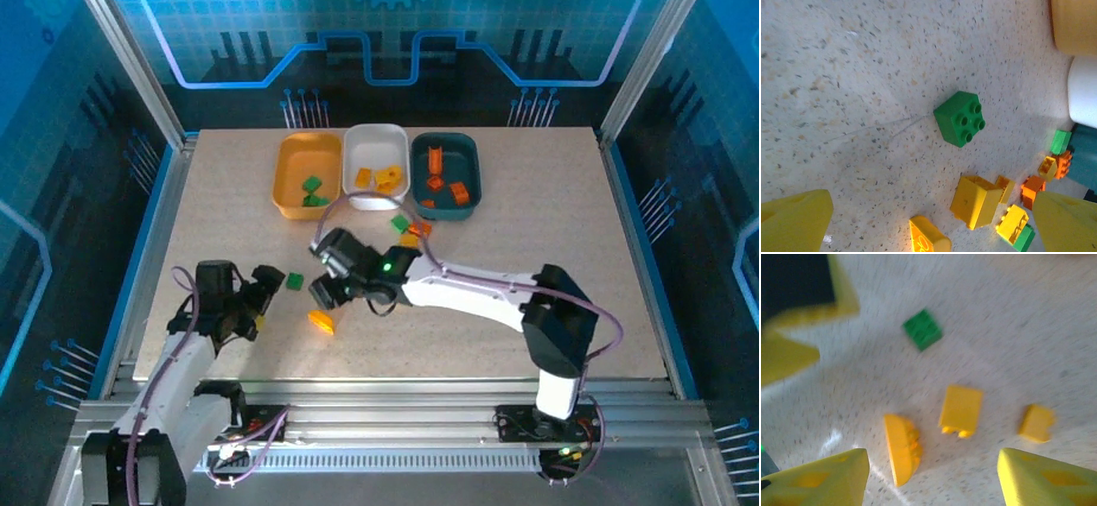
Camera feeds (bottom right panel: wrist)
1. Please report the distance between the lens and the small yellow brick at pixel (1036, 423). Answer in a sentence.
From the lens, the small yellow brick at pixel (1036, 423) is about 18.4 cm away.
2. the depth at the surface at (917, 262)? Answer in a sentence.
The surface at (917, 262) appears at a camera distance of 24.9 cm.
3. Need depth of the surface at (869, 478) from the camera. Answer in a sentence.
The z-distance from the camera to the surface at (869, 478) is 20.8 cm.
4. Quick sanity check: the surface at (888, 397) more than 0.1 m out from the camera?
yes
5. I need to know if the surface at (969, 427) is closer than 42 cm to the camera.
yes
